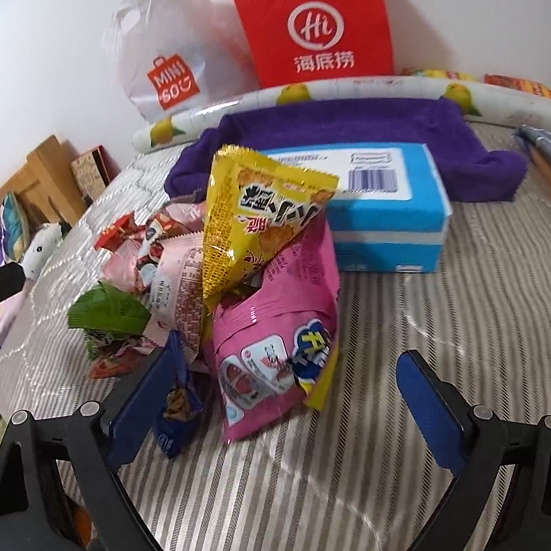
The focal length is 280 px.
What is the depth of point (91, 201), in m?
0.673
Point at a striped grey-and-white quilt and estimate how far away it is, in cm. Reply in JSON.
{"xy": [508, 321], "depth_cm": 13.9}
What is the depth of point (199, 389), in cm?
16.2
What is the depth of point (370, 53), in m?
0.323
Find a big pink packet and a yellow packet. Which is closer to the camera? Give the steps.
Big pink packet: pixel (258, 337), depth ≈ 11.3 cm
Yellow packet: pixel (260, 201), depth ≈ 13.6 cm
Depths: 11.3 < 13.6
Closer: big pink packet
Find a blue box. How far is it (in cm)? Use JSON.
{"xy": [388, 211], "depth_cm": 14.8}
